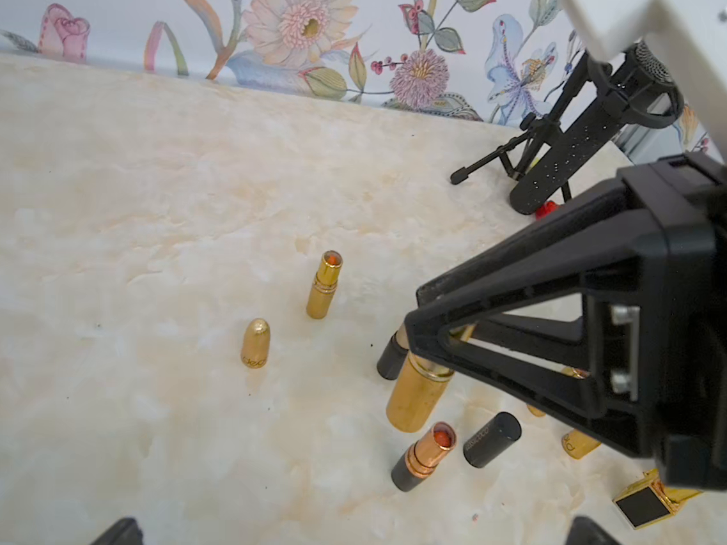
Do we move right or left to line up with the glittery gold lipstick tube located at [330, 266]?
Horizontally, the glittery gold lipstick tube located at [330, 266] is offset from the gripper to the left.
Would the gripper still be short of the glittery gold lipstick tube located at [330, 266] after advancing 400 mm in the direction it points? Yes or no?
No
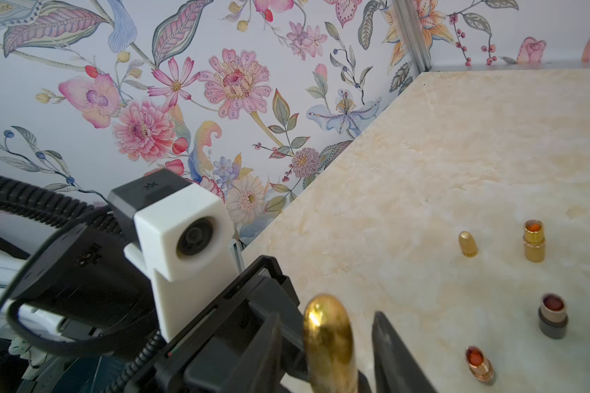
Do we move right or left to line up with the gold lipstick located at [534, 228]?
Horizontally, the gold lipstick located at [534, 228] is offset from the gripper to the right.
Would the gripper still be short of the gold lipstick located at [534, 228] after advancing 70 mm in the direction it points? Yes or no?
Yes
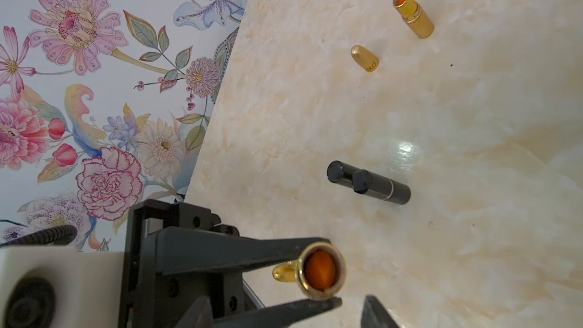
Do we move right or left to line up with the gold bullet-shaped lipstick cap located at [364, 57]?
Horizontally, the gold bullet-shaped lipstick cap located at [364, 57] is offset from the gripper to the right.
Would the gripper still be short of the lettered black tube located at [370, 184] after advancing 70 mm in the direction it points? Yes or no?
Yes
